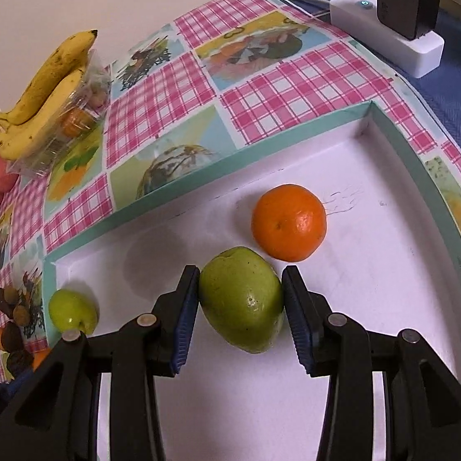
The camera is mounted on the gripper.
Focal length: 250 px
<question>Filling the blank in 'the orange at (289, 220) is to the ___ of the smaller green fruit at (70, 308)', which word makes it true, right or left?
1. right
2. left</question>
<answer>1.</answer>
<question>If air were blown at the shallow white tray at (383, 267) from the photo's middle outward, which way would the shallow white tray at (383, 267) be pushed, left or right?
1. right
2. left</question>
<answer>1.</answer>
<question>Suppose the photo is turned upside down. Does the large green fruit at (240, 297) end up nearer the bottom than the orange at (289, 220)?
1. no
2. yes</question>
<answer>1.</answer>
